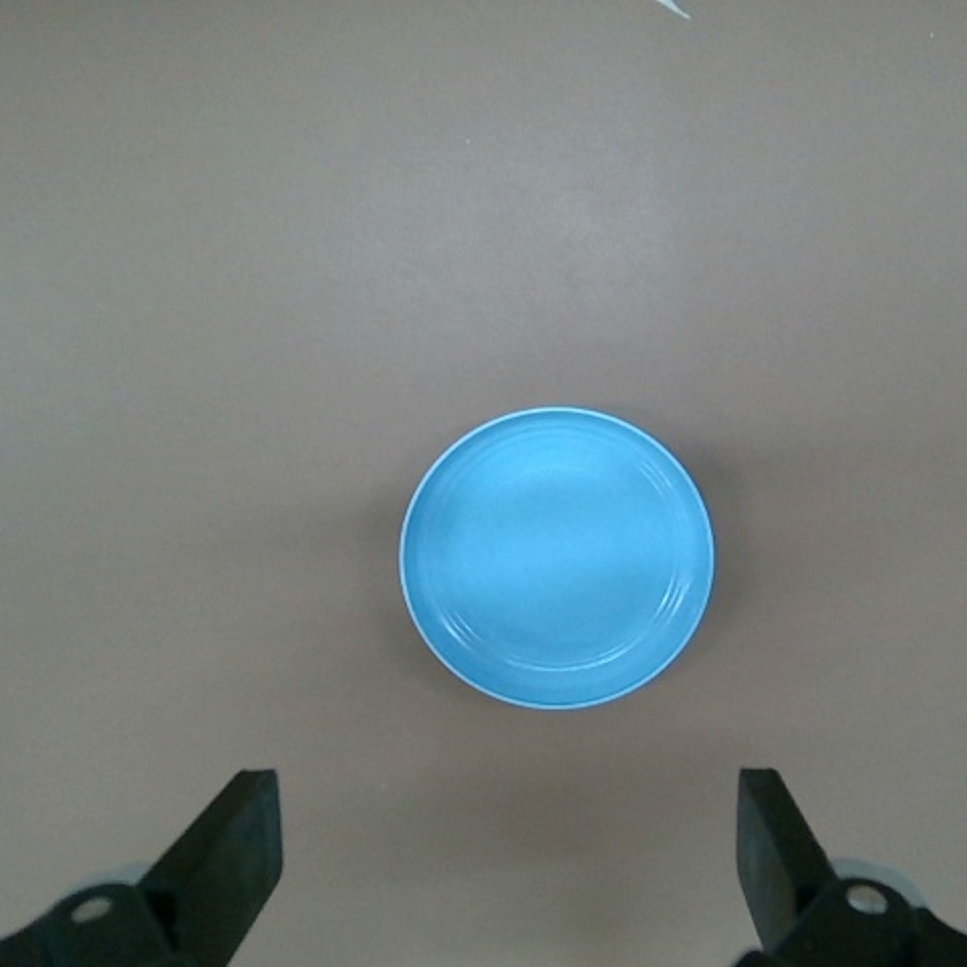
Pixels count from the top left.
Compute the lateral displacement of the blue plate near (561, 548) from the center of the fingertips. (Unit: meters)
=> It's 0.010m to the right.
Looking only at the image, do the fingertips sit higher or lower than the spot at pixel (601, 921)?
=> In the image, the fingertips appear higher than the spot at pixel (601, 921).
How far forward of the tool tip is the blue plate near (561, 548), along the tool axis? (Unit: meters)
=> Estimated 0.346m.
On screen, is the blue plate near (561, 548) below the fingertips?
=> No.
